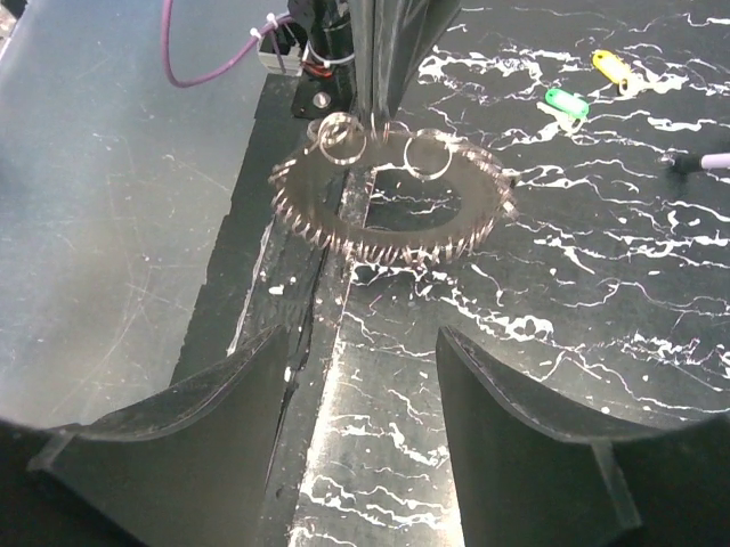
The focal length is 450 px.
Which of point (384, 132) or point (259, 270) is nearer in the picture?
point (384, 132)

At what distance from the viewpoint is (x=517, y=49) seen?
0.515m

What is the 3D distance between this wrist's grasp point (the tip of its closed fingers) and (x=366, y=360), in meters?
0.293

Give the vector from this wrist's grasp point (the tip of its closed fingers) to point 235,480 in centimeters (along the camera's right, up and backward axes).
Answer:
(-2.5, -2.2, 5.8)

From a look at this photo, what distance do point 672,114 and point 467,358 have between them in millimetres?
511

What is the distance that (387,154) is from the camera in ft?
0.695

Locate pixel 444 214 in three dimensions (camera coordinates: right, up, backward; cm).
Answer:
(8.2, 6.6, -46.8)

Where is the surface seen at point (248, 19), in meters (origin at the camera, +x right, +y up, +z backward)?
(-0.151, 0.331, -0.568)

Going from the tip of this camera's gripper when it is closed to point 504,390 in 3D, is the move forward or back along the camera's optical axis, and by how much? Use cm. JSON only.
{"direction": "back", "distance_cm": 5.9}

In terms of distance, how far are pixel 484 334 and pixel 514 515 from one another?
368 mm

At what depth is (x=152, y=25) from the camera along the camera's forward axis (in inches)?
22.98

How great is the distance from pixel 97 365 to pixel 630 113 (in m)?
0.628

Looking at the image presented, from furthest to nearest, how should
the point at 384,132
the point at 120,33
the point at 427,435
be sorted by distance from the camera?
the point at 120,33, the point at 427,435, the point at 384,132

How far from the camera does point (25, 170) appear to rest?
541mm

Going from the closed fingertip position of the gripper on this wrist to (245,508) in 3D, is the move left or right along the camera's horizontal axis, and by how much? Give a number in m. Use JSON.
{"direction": "left", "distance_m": 0.025}

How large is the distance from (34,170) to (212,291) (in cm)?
29.1

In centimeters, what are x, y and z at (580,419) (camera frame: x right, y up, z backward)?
(3.6, -2.4, -7.4)

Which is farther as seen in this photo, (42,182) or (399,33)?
(42,182)

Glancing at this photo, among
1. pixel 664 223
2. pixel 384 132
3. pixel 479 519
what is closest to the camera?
pixel 479 519

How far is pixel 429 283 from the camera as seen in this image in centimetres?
45.1

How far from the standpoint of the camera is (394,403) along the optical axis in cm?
42.2

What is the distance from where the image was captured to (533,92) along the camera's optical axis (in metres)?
0.498

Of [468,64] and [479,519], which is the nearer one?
[479,519]

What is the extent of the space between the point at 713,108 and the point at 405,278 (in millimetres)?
377

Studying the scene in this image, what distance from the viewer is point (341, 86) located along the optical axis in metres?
0.517

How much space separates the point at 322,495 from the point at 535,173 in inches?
15.13

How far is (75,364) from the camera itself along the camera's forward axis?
1.528ft
